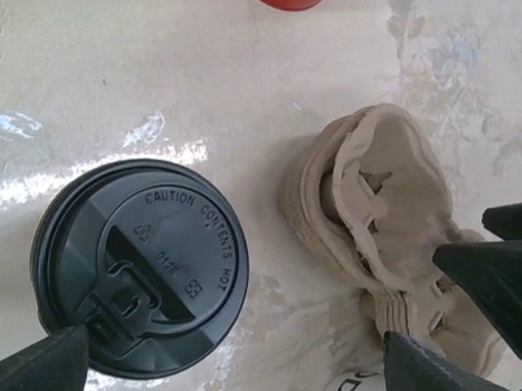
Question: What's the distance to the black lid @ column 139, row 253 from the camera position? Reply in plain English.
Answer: The black lid @ column 139, row 253 is at a depth of 19.5 cm.

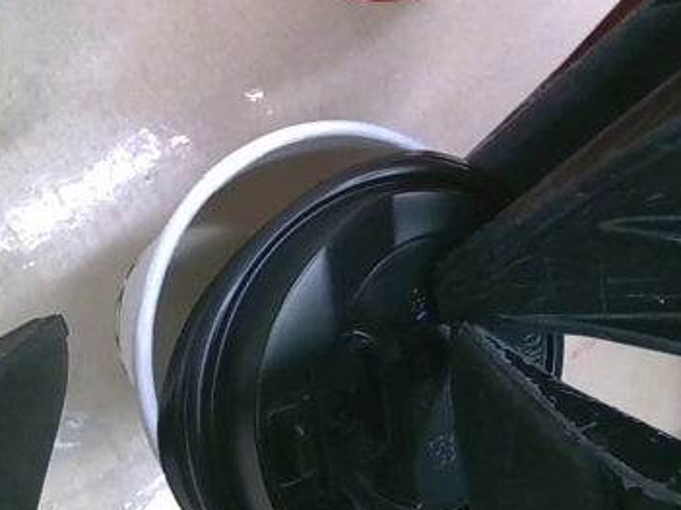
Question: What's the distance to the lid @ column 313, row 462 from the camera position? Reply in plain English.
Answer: The lid @ column 313, row 462 is at a depth of 13.5 cm.

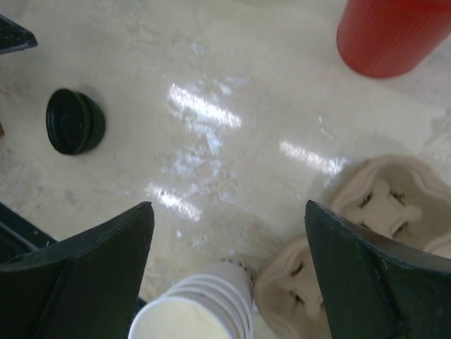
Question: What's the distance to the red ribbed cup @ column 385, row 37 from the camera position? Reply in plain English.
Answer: The red ribbed cup @ column 385, row 37 is at a depth of 24.4 cm.

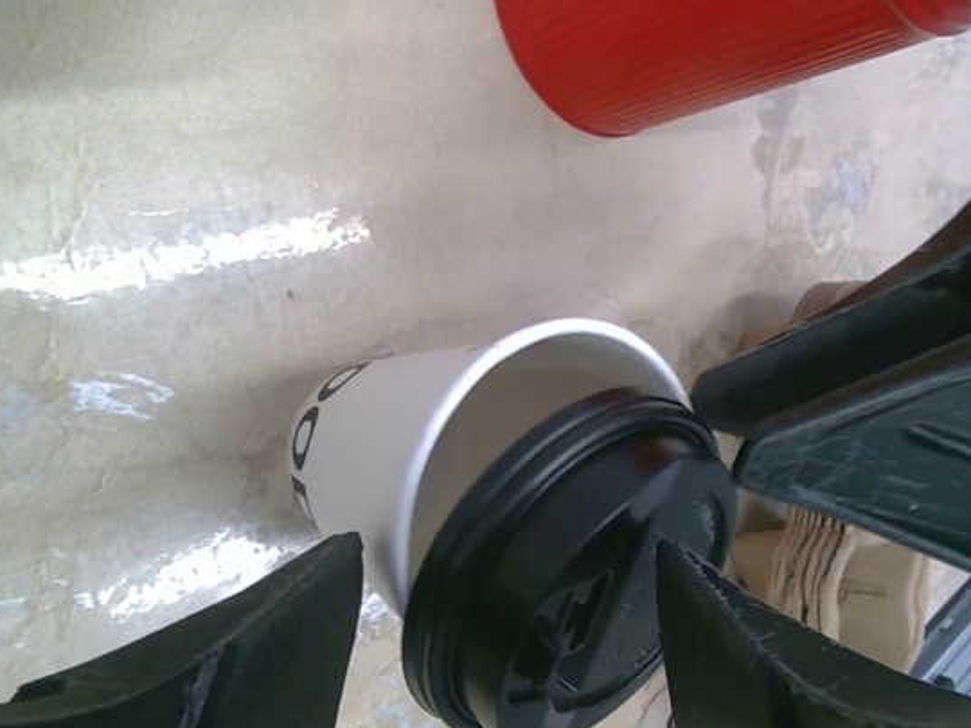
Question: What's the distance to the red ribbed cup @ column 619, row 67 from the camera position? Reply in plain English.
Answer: The red ribbed cup @ column 619, row 67 is at a depth of 23.9 cm.

